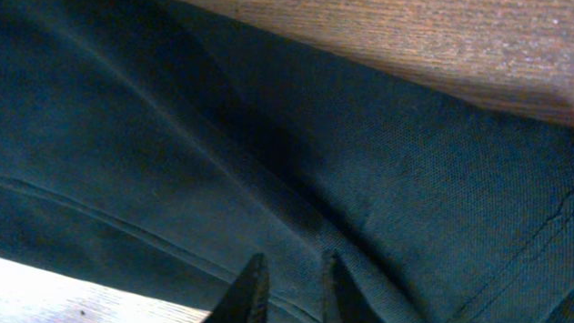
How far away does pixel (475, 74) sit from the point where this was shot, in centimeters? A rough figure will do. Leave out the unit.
13

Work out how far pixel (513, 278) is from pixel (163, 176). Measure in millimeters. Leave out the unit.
157

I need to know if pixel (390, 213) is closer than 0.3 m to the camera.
yes

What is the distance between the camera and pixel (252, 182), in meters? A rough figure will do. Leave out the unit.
0.14

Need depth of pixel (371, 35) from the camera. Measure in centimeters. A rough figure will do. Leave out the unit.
13

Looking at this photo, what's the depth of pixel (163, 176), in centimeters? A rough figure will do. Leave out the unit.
15

